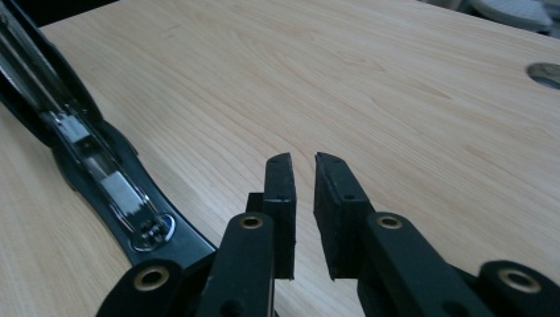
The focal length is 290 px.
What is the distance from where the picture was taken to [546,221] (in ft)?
0.630

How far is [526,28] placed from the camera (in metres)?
1.420

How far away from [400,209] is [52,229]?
0.809ft

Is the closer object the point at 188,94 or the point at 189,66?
the point at 188,94

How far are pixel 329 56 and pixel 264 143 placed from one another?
0.499 feet

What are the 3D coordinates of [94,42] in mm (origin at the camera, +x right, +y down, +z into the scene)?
(-242, -151, 373)

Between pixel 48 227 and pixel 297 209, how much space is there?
0.584 feet

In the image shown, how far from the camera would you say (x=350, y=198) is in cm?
7.7

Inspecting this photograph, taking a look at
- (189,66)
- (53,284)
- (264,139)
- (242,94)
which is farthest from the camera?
(189,66)

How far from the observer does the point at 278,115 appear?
270 mm

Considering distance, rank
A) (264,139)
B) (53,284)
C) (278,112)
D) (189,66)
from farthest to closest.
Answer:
1. (189,66)
2. (278,112)
3. (264,139)
4. (53,284)

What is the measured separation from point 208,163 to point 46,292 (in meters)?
0.130

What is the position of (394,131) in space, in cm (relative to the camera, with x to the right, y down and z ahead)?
(10.0, -2.3, 25.1)

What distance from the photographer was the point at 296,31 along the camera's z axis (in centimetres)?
37.2

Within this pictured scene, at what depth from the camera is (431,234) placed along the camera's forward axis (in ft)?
0.620

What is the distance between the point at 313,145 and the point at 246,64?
5.67 inches

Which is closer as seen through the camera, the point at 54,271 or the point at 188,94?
the point at 54,271

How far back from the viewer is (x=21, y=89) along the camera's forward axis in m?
0.199

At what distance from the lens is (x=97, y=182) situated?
0.173 meters

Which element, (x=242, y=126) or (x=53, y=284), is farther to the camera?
(x=242, y=126)

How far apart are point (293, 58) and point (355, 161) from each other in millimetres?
161

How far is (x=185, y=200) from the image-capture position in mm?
214

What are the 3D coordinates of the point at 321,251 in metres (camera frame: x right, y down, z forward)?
(0.027, 0.060, 0.184)
